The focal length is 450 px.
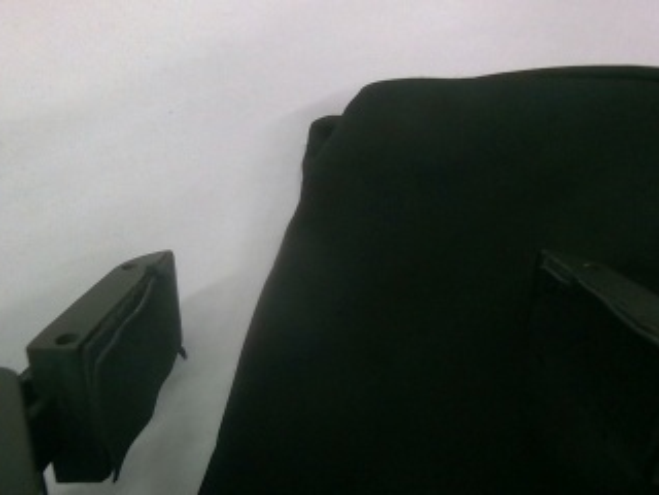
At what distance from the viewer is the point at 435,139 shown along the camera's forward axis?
0.395 ft

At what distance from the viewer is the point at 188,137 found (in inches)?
5.03

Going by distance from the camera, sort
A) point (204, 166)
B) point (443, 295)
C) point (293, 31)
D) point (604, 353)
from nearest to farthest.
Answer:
point (604, 353) < point (443, 295) < point (204, 166) < point (293, 31)

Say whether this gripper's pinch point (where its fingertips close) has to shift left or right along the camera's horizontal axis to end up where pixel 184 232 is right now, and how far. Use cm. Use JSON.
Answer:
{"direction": "left", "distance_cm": 4.3}

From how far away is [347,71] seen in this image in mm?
147

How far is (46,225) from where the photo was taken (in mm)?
111

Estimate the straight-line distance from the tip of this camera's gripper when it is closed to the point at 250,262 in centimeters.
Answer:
2.6

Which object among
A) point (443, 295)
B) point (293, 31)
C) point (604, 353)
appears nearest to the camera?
point (604, 353)

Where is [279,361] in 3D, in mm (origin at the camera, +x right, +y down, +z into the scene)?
(-10, 23, 90)

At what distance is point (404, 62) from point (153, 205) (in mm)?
95

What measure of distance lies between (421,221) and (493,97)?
5.5cm

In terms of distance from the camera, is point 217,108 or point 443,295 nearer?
point 443,295

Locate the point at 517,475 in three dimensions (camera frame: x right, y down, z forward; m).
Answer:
(0.036, 0.044, 0.088)

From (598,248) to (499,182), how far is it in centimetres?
2.9

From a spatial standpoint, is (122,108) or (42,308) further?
(122,108)

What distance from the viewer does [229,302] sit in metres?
0.112

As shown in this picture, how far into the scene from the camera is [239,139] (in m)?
0.130

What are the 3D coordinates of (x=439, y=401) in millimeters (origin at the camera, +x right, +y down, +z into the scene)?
(22, 31, 92)

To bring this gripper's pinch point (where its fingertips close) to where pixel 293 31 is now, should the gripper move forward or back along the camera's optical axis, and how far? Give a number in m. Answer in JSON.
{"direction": "forward", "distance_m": 0.037}

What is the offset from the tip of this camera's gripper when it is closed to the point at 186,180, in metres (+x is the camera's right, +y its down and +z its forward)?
(-0.044, -0.025, 0.010)

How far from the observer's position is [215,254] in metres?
0.116

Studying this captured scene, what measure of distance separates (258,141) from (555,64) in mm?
112

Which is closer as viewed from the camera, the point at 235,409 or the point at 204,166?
the point at 235,409

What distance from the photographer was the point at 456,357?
0.096m

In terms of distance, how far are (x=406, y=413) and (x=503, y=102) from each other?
96 mm

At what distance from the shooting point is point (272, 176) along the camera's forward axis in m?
0.127
